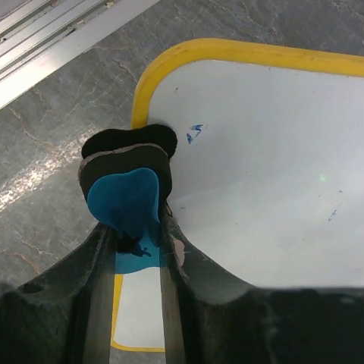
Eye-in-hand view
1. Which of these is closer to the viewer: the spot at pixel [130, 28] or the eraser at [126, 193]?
The eraser at [126, 193].
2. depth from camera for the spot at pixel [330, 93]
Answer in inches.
Approx. 5.0 in.
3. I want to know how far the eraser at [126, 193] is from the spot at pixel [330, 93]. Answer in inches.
Approx. 3.3 in.
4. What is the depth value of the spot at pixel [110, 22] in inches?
Approx. 11.7 in.
